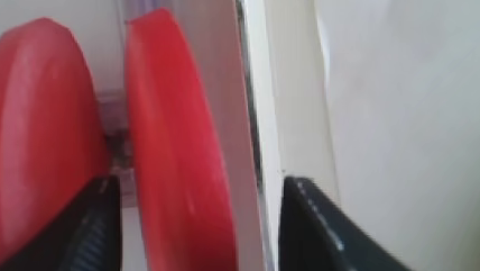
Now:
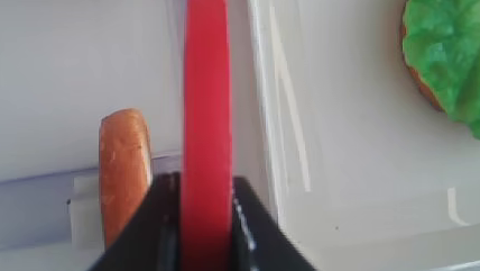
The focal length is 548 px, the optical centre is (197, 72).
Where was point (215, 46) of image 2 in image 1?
moved
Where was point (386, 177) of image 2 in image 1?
out of view
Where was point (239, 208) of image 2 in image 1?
on the gripper
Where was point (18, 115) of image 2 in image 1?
out of view
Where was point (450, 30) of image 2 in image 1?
out of view
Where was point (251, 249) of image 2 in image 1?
on the gripper
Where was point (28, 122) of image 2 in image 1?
out of view
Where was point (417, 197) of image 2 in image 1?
out of view
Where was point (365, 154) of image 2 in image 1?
out of view
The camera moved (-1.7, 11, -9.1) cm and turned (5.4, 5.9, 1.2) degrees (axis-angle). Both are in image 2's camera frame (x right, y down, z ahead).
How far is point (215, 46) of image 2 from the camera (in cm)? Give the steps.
In image 1: it moved, so can't triangulate
Depth by eye ≈ 10.0 cm
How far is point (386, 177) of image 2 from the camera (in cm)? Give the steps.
In image 1: out of view, so can't triangulate
Depth by eye ≈ 28.0 cm
